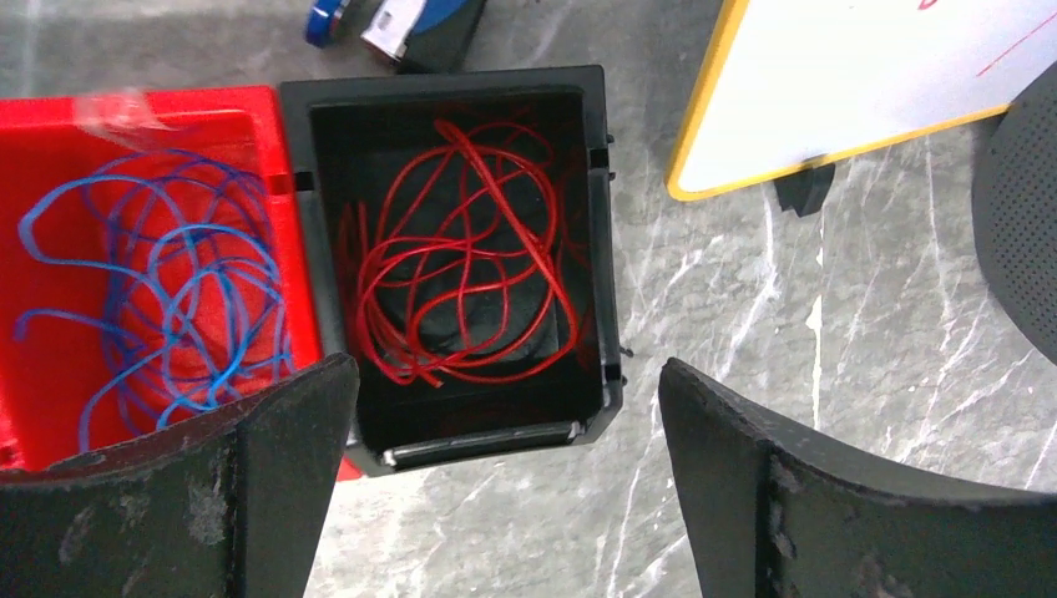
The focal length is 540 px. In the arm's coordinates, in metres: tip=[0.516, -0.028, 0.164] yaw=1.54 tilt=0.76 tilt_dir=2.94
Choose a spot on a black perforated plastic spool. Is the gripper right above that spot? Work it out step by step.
Black perforated plastic spool: at (1015, 180)
Going straight down, the gripper lands at: (473, 298)
Offset right in the picture ≈ 0.303 m
Offset up in the picture ≈ 0.069 m
Picture right, in the arm's axes = (cos(yaw), sin(yaw)) = (cos(1.54), sin(1.54)) = (0.031, 1.000)
Picture up, in the arm's axes = (-sin(yaw), cos(yaw)) = (-1.000, 0.031)
Move = offset right × picture right + offset up × picture up = 0.303 × (0.031, 1.000) + 0.069 × (-1.000, 0.031) = (-0.060, 0.305) m
New position = tip + move = (0.516, -0.028) + (-0.060, 0.305) = (0.456, 0.277) m
Length of the move = √((-0.060)² + 0.305²) = 0.311 m
Lined up (within 0.02 m)? 0.311 ≥ 0.02, so no
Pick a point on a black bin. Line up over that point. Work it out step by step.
Black bin: at (364, 130)
Going straight down, the gripper lands at: (473, 298)
Offset right in the picture ≈ -0.048 m
Offset up in the picture ≈ 0.078 m
Picture right, in the arm's axes = (cos(yaw), sin(yaw)) = (cos(1.54), sin(1.54)) = (0.031, 1.000)
Picture up, in the arm's axes = (-sin(yaw), cos(yaw)) = (-1.000, 0.031)
Move = offset right × picture right + offset up × picture up = -0.048 × (0.031, 1.000) + 0.078 × (-1.000, 0.031) = (-0.079, -0.046) m
New position = tip + move = (0.516, -0.028) + (-0.079, -0.046) = (0.437, -0.074) m
Length of the move = √((-0.079)² + (-0.046)²) = 0.091 m
Lined up before moving (within 0.02 m)? 0.091 ≥ 0.02, so no
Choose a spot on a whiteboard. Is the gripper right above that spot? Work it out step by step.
Whiteboard: at (834, 77)
Going straight down, the gripper lands at: (473, 298)
Offset right in the picture ≈ 0.143 m
Offset up in the picture ≈ 0.101 m
Picture right, in the arm's axes = (cos(yaw), sin(yaw)) = (cos(1.54), sin(1.54)) = (0.031, 1.000)
Picture up, in the arm's axes = (-sin(yaw), cos(yaw)) = (-1.000, 0.031)
Move = offset right × picture right + offset up × picture up = 0.143 × (0.031, 1.000) + 0.101 × (-1.000, 0.031) = (-0.097, 0.146) m
New position = tip + move = (0.516, -0.028) + (-0.097, 0.146) = (0.419, 0.118) m
Length of the move = √((-0.097)² + 0.146²) = 0.175 m
Lined up (within 0.02 m)? 0.175 ≥ 0.02, so no
